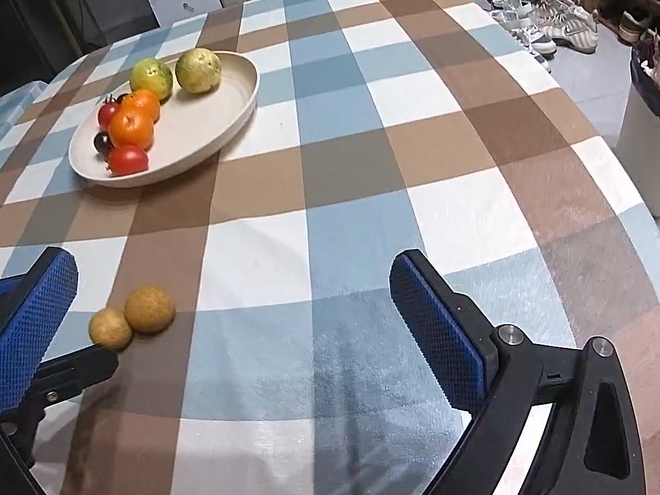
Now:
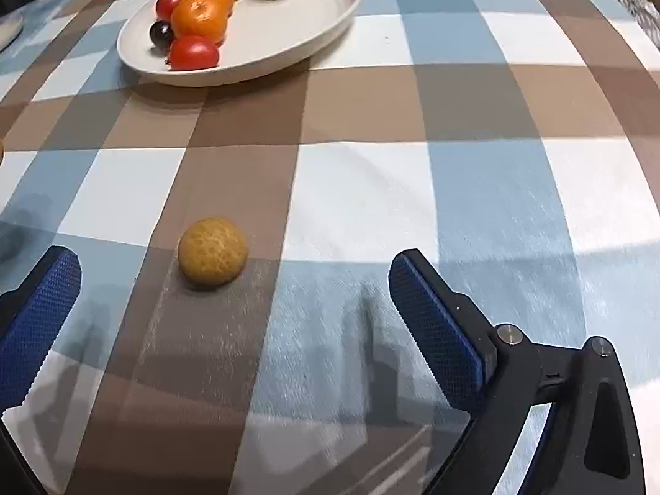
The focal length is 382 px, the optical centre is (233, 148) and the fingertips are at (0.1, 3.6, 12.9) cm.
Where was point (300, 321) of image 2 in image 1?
[212, 353]
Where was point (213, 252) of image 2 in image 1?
[149, 308]
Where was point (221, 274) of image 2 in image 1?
[155, 324]
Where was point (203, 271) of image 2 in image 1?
[143, 321]
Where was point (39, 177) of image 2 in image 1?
[17, 267]
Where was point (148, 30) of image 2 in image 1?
[92, 140]
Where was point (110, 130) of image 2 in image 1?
[70, 226]
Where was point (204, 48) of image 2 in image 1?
[135, 154]
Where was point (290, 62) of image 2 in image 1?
[201, 158]
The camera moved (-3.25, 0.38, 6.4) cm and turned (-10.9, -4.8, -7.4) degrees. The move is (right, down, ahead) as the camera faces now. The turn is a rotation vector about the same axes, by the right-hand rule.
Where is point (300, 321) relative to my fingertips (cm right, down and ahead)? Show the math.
In image 1: (212, 353)
Lens distortion: too large to triangulate
Depth ≈ 13.5 cm
Right of the camera ≈ 2.6 cm
Down from the camera ≈ 6.6 cm
From the fingertips = (right, down, depth) − fingertips = (2.6, 6.6, 13.5) − (0.1, 3.6, 12.9) = (2.5, 3.0, 0.6) cm
Would closing now pinch that exact spot? no
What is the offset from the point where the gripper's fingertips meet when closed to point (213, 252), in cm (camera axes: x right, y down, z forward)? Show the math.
In image 1: (149, 308)
Lens distortion: too large to triangulate
Depth ≈ 14.2 cm
Right of the camera = (x − centre x) × depth ÷ focal length = (213 − 233) × 14.2 ÷ 382 = -0.7 cm
Down from the camera = (y − centre y) × depth ÷ focal length = (252 − 148) × 14.2 ÷ 382 = 3.9 cm
From the fingertips = (right, down, depth) − fingertips = (-0.7, 3.9, 14.2) − (0.1, 3.6, 12.9) = (-0.8, 0.3, 1.3) cm
Would closing now pinch that exact spot? maybe
